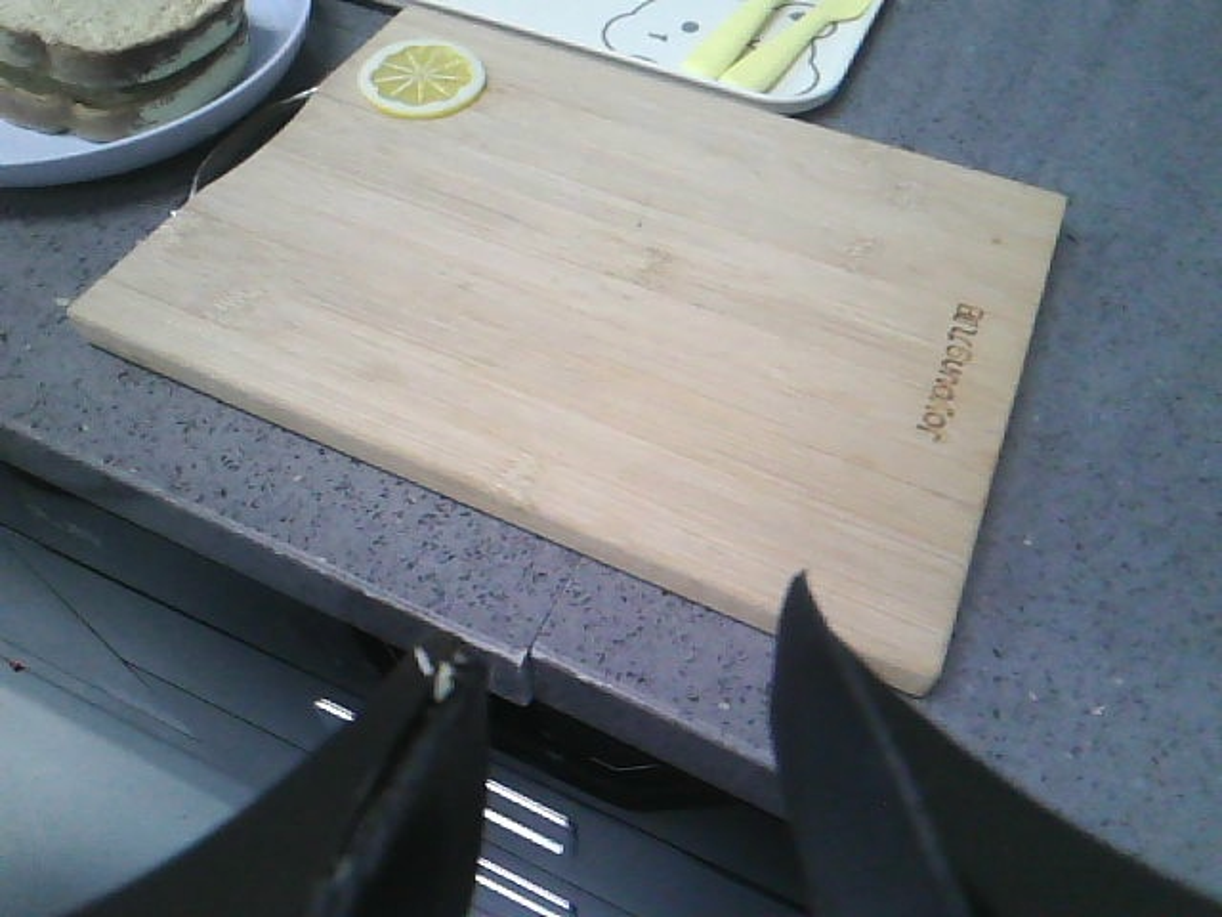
(1) What horizontal direction, left or right, takes the bread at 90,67 to the cutting board at 701,335 in this picture?
(A) left
(B) right
Solution: B
(2) To reach the bread in this image, which way should the cutting board at 701,335 go vertically?
(A) up
(B) down
Solution: A
(3) Would a finger opening of 40 centimetres be wide enough for the cutting board at 701,335?
(A) Yes
(B) No
Solution: A
